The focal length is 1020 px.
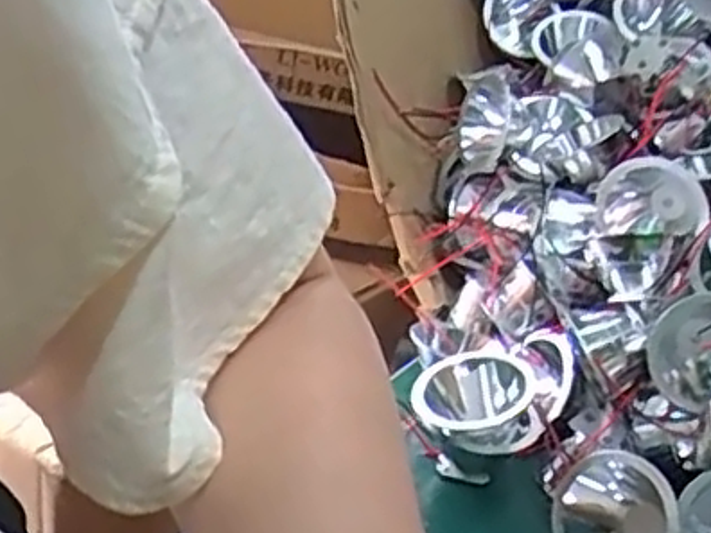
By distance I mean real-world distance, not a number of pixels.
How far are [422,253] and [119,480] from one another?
0.25 meters

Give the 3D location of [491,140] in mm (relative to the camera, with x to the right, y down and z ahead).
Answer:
(62, -58, 471)

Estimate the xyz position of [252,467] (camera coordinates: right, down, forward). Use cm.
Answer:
(-2.5, 4.8, 24.6)

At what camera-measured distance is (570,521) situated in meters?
0.34

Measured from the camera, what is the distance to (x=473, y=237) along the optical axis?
1.545 ft

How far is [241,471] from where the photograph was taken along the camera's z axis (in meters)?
0.25

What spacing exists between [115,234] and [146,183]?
0.01m

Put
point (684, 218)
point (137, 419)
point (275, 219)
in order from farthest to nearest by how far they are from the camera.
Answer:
point (684, 218), point (275, 219), point (137, 419)

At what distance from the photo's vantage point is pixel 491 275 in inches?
18.12

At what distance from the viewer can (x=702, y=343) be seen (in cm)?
38.0

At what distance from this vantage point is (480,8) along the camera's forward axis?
0.55 meters

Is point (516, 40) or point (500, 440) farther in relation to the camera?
point (516, 40)

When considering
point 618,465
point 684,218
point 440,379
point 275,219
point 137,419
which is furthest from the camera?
point 684,218

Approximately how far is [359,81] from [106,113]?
0.925 ft

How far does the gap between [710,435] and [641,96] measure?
0.18 metres

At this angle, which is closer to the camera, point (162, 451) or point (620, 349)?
point (162, 451)

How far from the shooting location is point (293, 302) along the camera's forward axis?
29.5cm

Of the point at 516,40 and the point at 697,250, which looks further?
the point at 516,40

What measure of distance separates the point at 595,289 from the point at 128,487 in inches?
8.61

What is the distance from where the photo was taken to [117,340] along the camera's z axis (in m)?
0.22

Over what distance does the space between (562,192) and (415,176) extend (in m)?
0.08

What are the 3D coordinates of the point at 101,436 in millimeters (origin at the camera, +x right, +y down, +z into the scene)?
(-61, 41, 246)

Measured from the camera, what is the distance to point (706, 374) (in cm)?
36.1
